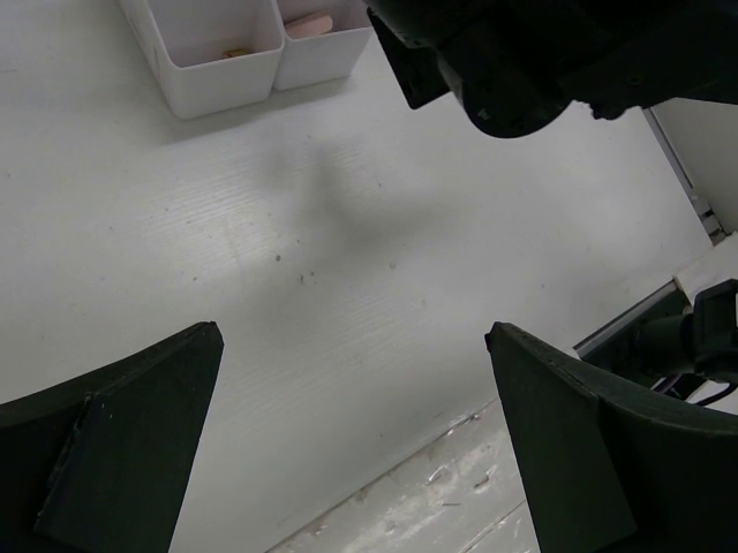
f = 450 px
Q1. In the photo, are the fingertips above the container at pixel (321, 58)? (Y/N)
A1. N

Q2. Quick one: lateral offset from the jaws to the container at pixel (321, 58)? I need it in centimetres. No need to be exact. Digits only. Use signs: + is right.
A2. -4

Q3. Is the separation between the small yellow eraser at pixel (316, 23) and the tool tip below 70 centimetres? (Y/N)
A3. Y

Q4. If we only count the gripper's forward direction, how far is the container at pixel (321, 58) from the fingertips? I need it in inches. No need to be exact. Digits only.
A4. 13

